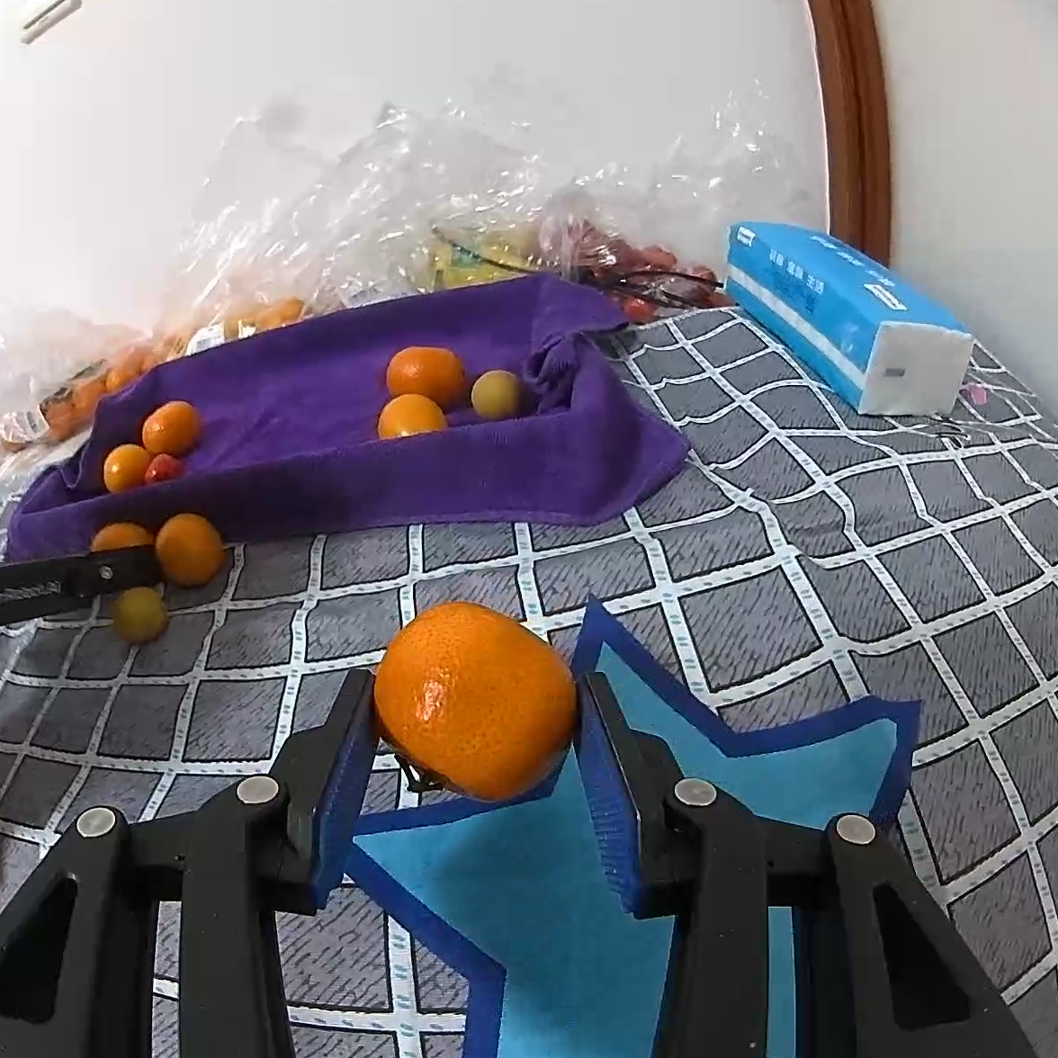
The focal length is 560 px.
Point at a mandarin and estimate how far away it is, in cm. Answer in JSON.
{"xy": [474, 698], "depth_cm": 9.7}
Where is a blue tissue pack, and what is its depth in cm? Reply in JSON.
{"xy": [844, 311], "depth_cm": 21.2}
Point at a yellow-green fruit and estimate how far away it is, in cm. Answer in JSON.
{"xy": [140, 614], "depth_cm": 20.1}
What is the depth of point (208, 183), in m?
0.365
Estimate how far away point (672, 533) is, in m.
0.185
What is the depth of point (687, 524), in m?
0.190
